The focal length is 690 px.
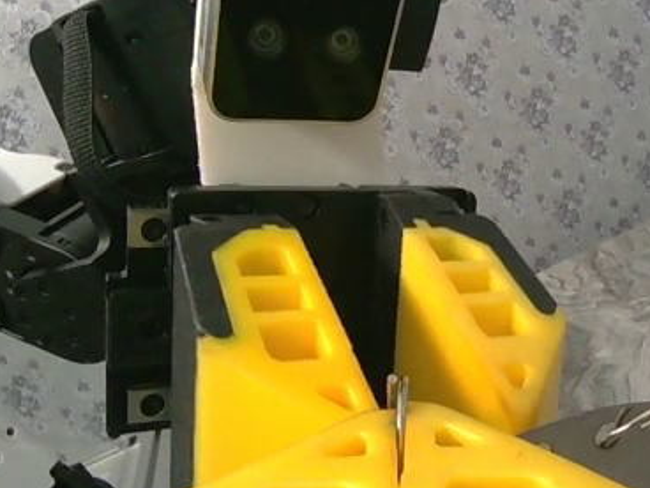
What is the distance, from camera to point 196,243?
142 mm

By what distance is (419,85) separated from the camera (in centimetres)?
73.8

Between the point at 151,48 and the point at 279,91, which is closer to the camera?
the point at 279,91

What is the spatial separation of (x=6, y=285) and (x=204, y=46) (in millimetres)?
175

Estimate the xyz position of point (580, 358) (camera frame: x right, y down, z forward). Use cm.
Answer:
(22.3, 10.0, 59.5)

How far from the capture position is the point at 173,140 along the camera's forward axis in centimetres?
23.0

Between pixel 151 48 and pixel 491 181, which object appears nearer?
pixel 151 48

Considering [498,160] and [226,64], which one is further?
[498,160]

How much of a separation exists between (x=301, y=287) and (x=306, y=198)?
0.04m

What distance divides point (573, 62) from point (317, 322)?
727 mm

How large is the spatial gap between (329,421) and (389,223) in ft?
0.24

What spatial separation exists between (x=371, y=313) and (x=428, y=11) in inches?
3.09

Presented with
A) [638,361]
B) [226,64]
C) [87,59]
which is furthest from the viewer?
[638,361]

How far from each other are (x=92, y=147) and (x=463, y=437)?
0.17m

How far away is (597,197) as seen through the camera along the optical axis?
806 mm

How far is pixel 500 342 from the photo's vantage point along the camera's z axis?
13.0 centimetres

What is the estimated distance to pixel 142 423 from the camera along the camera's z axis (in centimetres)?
18.5

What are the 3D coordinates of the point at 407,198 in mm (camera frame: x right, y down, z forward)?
(21, -11, 173)

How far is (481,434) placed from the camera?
8.2cm

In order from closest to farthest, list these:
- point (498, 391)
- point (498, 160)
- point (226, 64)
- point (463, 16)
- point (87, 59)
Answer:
point (498, 391) < point (226, 64) < point (87, 59) < point (463, 16) < point (498, 160)

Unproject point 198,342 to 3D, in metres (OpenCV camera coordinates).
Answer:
(-0.020, 0.016, 0.117)

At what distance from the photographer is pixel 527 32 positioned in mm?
737

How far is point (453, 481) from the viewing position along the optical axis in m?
0.07
